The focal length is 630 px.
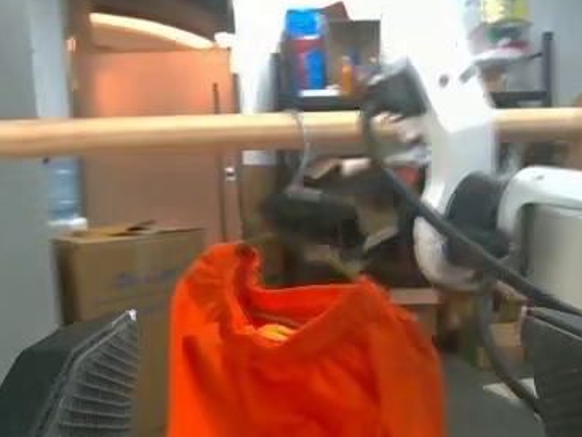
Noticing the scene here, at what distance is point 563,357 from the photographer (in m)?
0.091

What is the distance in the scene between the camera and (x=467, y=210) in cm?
29.7

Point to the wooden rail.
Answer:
(87, 140)

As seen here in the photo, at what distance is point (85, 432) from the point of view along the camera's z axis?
7.6 cm

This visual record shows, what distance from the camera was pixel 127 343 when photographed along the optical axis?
0.096 m

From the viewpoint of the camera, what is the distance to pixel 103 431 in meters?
0.082

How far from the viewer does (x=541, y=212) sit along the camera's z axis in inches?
10.47
